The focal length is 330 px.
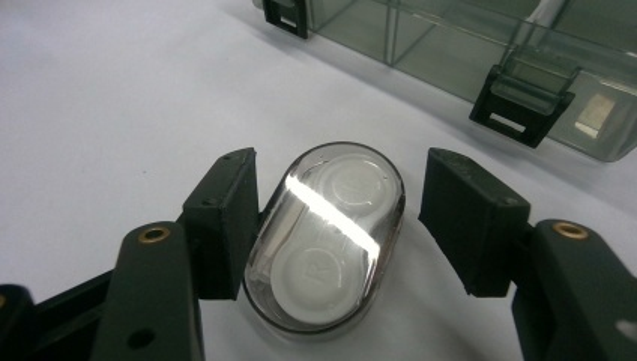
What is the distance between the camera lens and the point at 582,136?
0.378 feet

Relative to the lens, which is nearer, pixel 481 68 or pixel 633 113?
pixel 633 113

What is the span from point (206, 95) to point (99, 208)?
0.068m

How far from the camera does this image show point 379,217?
9.8 cm

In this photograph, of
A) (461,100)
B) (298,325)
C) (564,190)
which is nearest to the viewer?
(298,325)

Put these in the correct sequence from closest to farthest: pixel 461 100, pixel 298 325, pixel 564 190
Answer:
pixel 298 325 → pixel 564 190 → pixel 461 100

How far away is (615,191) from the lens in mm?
113

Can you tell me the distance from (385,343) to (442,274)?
0.028m

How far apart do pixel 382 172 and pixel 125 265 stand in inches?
2.95

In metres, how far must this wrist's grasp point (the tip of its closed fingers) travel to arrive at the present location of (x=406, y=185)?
0.027

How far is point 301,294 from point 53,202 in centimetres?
11.5

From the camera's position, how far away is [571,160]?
0.398 ft

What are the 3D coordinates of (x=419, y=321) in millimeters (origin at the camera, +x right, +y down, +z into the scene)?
(31, 43, 99)

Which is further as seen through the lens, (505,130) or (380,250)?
(505,130)

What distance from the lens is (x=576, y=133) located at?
11.6 cm

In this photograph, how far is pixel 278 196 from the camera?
107mm

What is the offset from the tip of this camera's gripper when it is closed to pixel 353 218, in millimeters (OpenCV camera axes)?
(2, 5, -14)

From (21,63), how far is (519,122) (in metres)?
0.255

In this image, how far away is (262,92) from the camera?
0.155 meters

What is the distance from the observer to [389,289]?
10.4cm

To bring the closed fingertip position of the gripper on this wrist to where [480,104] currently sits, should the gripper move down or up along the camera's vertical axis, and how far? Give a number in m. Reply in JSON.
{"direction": "up", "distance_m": 0.035}

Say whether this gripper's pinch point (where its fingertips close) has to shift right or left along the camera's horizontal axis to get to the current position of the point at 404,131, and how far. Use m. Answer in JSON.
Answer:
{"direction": "right", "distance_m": 0.027}

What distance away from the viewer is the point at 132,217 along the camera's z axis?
0.414 feet

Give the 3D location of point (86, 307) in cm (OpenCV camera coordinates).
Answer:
(-4.4, 2.4, 6.1)

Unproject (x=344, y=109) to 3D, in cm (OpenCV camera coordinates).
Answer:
(1.2, -3.2, 14.5)

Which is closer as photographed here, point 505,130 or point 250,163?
point 250,163
